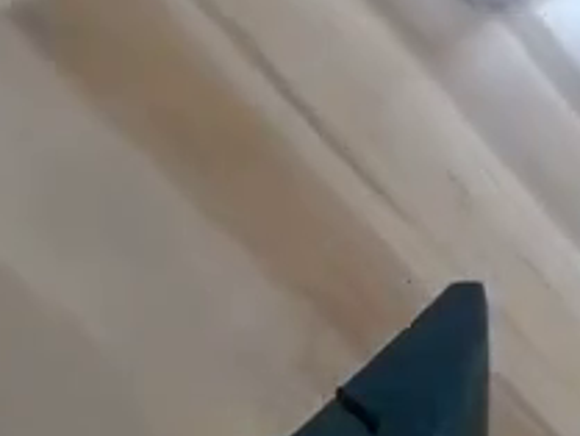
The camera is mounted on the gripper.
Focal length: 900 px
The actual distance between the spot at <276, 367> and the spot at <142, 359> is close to 37 millimetres.
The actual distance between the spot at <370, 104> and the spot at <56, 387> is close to 126 millimetres.
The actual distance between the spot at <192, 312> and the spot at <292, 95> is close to 73 millimetres.
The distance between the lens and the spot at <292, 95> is 279 millimetres.
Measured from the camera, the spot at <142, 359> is 244 millimetres away.
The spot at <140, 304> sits 247 millimetres from the camera.
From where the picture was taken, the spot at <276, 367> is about 259 millimetres away.
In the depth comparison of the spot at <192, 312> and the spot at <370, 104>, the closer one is the spot at <192, 312>.
